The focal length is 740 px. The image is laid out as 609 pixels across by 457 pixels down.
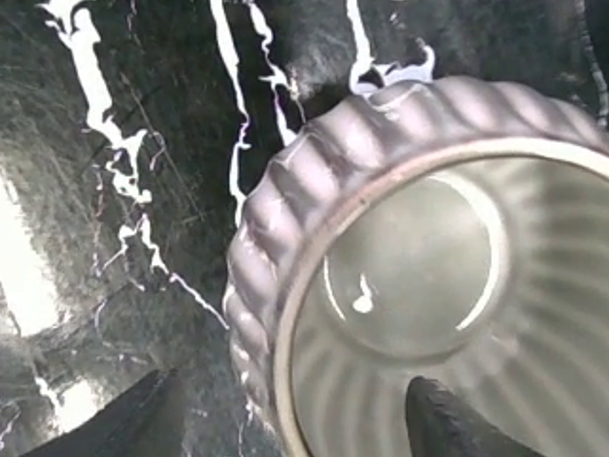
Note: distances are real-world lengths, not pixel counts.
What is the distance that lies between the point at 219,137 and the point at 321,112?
2.8cm

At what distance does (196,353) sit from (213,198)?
45mm

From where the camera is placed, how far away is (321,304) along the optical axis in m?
0.21

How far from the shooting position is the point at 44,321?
205 millimetres

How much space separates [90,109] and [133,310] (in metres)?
0.06

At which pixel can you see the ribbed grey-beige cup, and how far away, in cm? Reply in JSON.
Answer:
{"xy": [492, 334], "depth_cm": 21.6}

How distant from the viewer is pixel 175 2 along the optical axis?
0.19m

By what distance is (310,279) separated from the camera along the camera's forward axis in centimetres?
13.0

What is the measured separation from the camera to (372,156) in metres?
0.13

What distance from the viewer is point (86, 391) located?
21.0 cm

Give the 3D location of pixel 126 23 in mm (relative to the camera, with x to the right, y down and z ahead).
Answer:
(-45, -51, 190)

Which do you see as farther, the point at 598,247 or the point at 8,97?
the point at 8,97

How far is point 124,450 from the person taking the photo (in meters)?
0.10

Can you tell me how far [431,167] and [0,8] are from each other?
121 millimetres

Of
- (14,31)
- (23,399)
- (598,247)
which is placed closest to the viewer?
(598,247)

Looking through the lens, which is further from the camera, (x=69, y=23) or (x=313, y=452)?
(x=69, y=23)

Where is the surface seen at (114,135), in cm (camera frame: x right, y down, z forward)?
(-4.9, -2.4, 19.6)

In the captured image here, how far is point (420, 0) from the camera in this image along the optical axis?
0.20 meters
